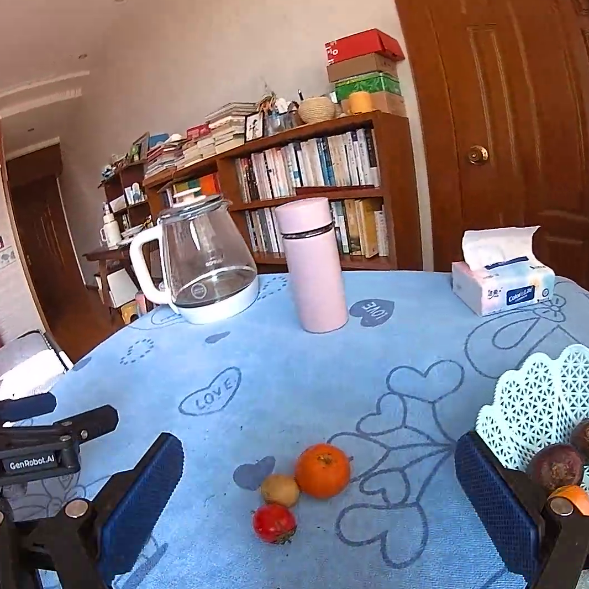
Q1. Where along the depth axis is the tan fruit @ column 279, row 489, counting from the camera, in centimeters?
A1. Roughly 21.7 centimeters

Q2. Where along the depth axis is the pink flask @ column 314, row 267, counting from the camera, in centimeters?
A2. Roughly 39.5 centimeters

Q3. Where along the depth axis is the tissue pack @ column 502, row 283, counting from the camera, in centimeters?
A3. Roughly 37.7 centimeters

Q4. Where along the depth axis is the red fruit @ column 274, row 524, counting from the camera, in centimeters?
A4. Roughly 19.3 centimeters

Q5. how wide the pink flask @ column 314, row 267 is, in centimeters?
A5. Roughly 6.4 centimeters

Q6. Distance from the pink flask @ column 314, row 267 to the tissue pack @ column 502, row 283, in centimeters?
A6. Roughly 23.7 centimeters

